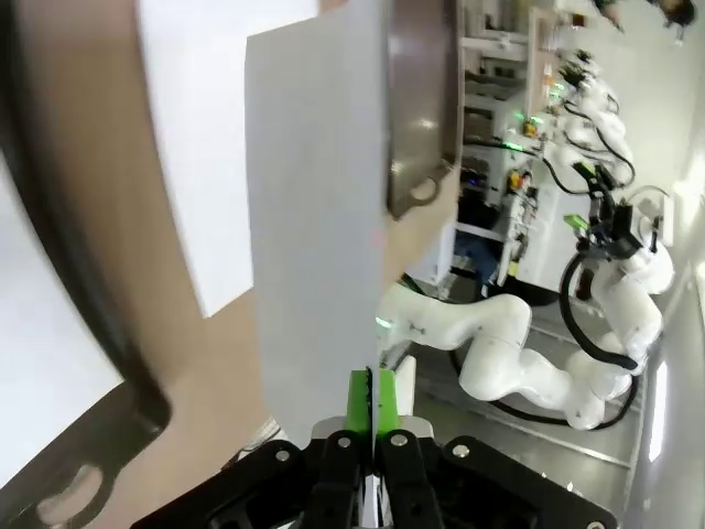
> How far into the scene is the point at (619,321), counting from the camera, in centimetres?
59.3 centimetres
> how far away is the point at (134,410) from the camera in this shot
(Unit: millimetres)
316 millimetres
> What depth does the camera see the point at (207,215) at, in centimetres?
33.7 centimetres
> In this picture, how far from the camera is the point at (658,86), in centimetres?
320.8 centimetres
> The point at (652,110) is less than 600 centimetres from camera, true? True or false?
true
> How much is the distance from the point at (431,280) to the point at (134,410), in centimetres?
214.9 centimetres
